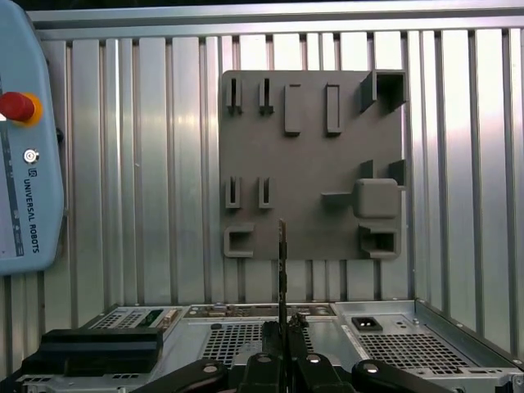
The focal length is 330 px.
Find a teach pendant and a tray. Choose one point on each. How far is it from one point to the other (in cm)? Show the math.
Teach pendant: pixel (24, 164), depth ≈ 34.0 cm
Tray: pixel (311, 156), depth ≈ 36.9 cm
Difference in the image plane ≈ 30.8 cm
Depth difference = 36.9 - 34.0 = 2.9 cm
Straight-line distance = √(difference in the image plane² + depth difference²) = √(30.8² + 2.9²) = 30.9 cm
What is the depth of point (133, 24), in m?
0.38
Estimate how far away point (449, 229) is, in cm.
37.3
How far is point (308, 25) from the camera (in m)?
0.38
